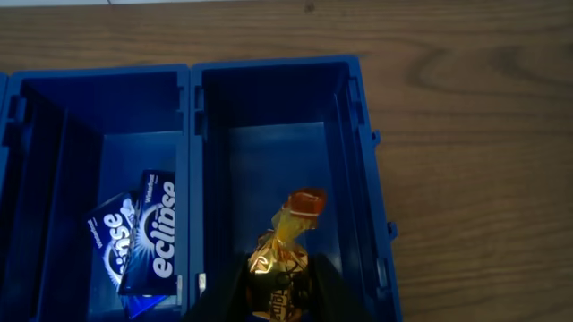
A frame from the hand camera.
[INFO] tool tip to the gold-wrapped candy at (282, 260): 0.02 m.
